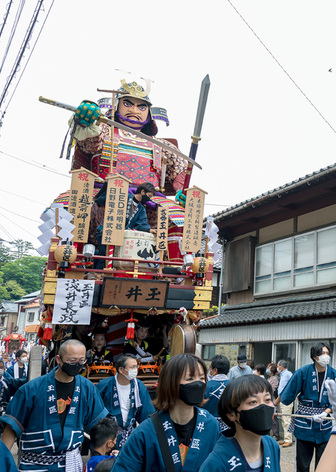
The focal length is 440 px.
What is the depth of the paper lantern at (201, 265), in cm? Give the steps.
Edge pixels: (190, 266), (209, 266)
Physical span ≈ 29.7 cm
Span in the image = 209 − 190 = 19 px
Depth = focal length × physical span / span in the image = 440 × 29.7 / 19 = 687.8 cm
